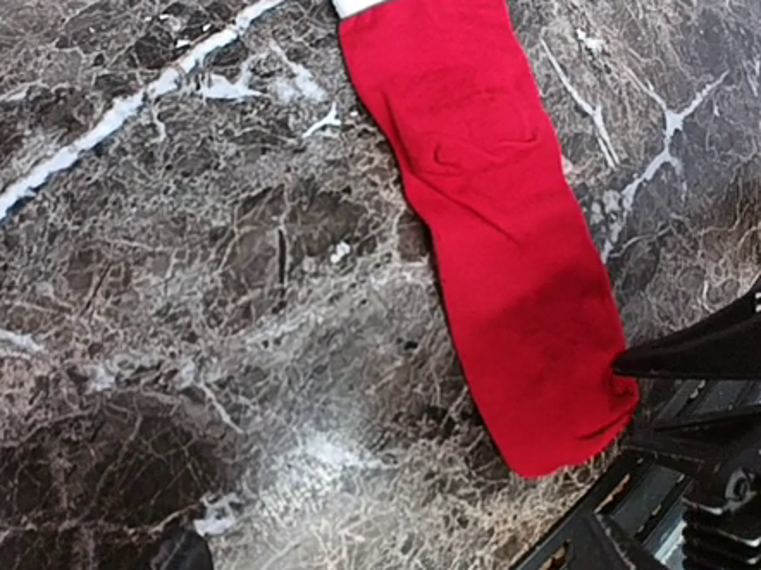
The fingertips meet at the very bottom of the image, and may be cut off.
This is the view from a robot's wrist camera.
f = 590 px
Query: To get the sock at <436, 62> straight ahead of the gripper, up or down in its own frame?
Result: up
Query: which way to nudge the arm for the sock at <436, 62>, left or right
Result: right
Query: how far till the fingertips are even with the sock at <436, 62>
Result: 6.5 inches
